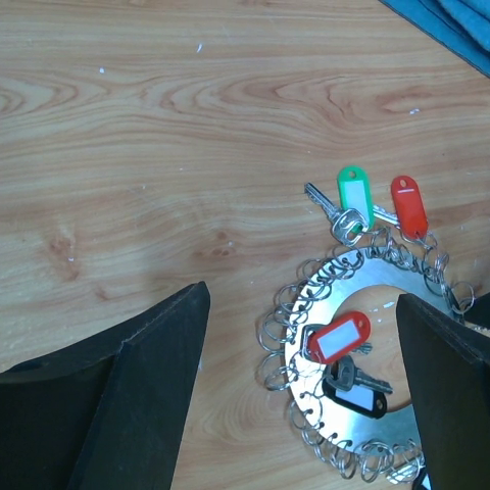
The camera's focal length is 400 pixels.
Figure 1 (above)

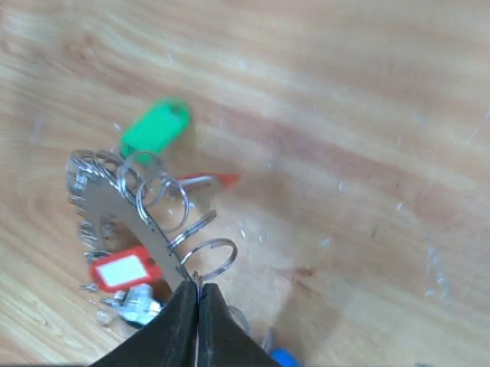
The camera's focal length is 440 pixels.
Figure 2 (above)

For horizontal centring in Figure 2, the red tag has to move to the right.
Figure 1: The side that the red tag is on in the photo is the right.
